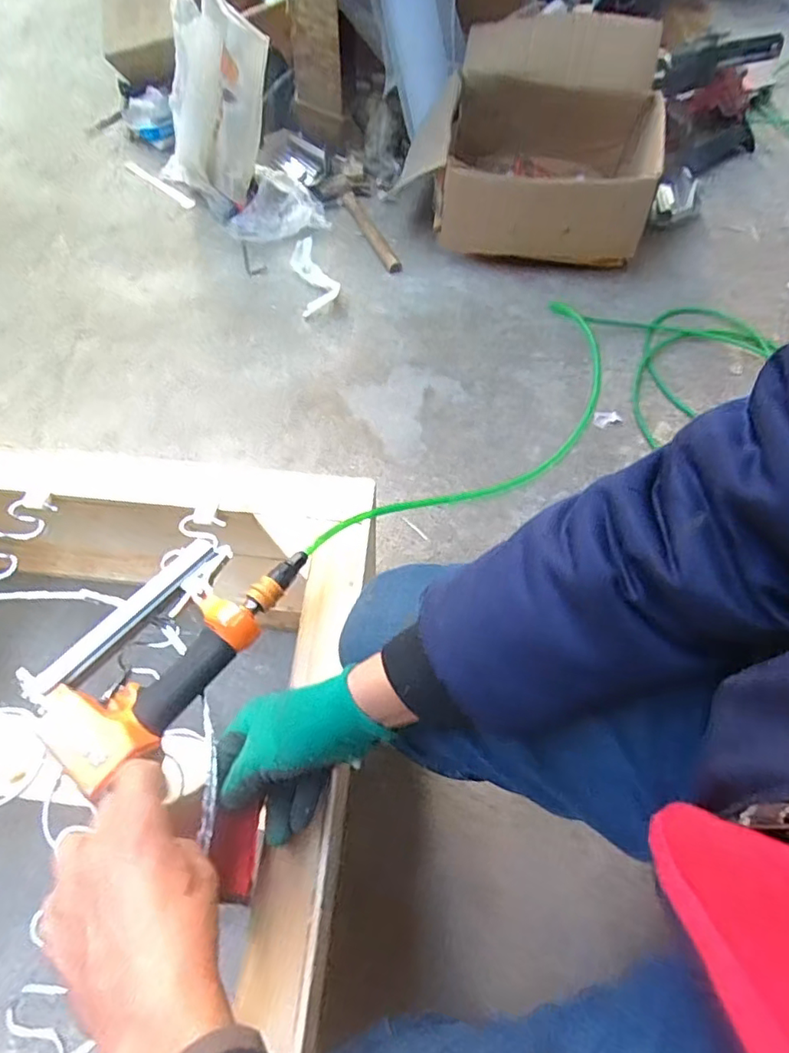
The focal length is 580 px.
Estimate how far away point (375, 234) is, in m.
1.270
